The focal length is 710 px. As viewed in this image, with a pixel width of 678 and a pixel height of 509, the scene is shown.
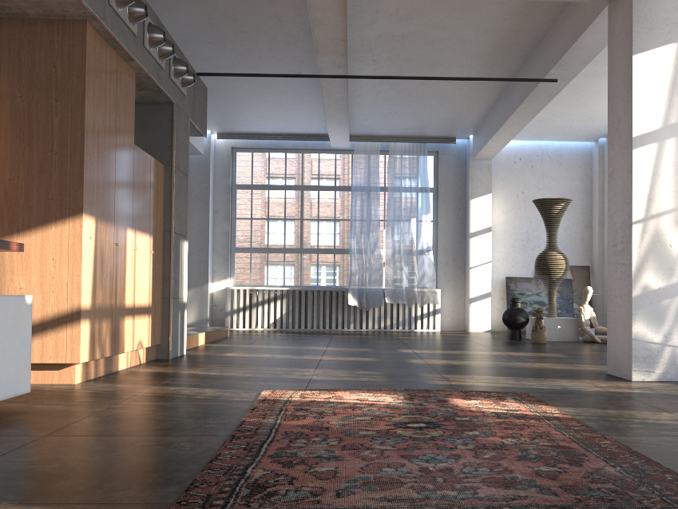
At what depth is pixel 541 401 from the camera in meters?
4.44

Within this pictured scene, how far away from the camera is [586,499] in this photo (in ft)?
7.39

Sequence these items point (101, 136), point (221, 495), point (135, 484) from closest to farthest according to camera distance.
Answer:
point (221, 495) < point (135, 484) < point (101, 136)

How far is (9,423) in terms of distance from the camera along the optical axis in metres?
3.70

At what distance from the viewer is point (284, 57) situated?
992 cm

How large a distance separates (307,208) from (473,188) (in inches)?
135

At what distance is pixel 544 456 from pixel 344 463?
0.84 metres

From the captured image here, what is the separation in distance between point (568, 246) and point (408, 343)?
586 cm

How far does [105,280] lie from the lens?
19.2 feet

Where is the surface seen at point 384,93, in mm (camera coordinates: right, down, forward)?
(737, -2597, 11484)

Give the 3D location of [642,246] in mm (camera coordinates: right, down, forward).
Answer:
(2500, -68, 5689)

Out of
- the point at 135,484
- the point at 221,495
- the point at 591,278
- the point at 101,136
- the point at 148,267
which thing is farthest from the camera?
the point at 591,278

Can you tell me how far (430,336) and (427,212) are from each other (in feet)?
9.98

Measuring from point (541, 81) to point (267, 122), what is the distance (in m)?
6.30

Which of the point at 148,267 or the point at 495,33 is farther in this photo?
the point at 495,33

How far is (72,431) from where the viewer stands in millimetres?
3477

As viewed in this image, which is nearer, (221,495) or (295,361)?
(221,495)

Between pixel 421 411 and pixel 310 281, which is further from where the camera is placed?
pixel 310 281

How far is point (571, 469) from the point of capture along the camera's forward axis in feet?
8.67

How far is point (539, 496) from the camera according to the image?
227 cm

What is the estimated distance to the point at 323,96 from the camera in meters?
10.0

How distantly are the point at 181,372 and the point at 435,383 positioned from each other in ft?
7.36

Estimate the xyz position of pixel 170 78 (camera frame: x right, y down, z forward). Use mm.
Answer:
(-1733, -1809, 7507)
